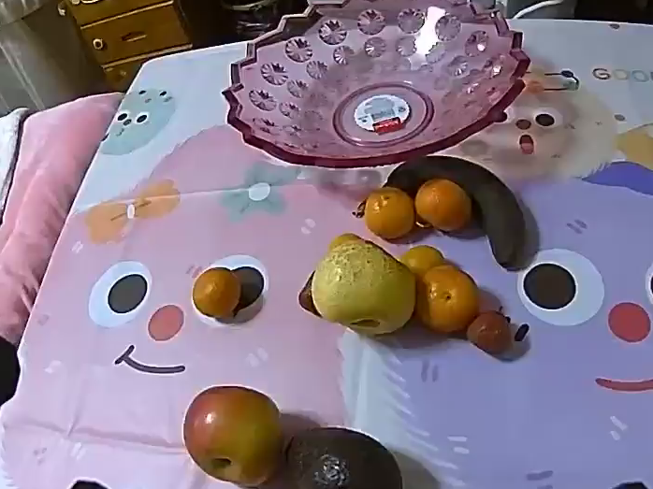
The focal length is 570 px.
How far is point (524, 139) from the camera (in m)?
0.495
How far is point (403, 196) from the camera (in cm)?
44.5
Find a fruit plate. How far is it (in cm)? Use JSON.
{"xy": [385, 79], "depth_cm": 56.4}
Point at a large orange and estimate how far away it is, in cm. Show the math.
Pixel: (448, 302)
Opposite edges: (447, 264), (447, 334)
Size in pixels = 334 - 264 = 70 px
Physical size ≈ 4.9 cm
Depth = focal length · physical size / size in pixels = 570 · 4.9 / 70 = 39.9 cm
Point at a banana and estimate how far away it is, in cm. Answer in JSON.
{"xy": [500, 213], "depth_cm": 42.9}
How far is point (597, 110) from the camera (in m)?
0.501
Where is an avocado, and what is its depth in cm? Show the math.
Pixel: (344, 470)
Opposite edges: (291, 475), (400, 475)
Size in pixels = 400 - 291 = 109 px
Physical size ≈ 6.8 cm
Depth = focal length · physical size / size in pixels = 570 · 6.8 / 109 = 35.6 cm
